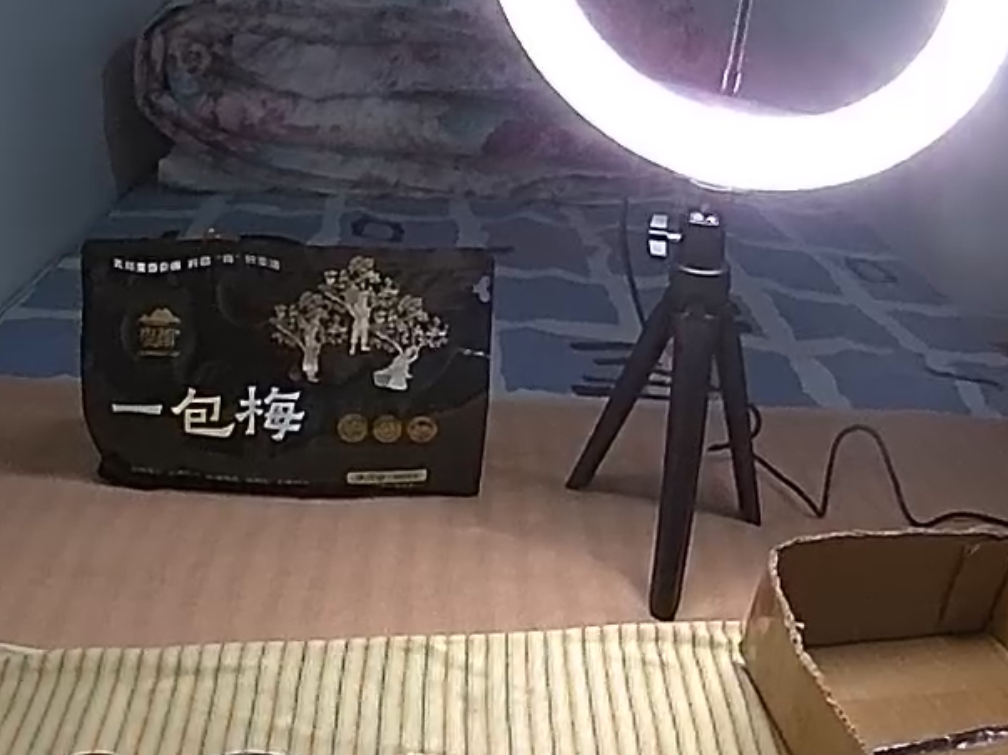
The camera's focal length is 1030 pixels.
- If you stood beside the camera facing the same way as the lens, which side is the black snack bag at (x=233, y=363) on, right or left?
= left
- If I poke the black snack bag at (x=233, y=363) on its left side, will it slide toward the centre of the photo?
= yes
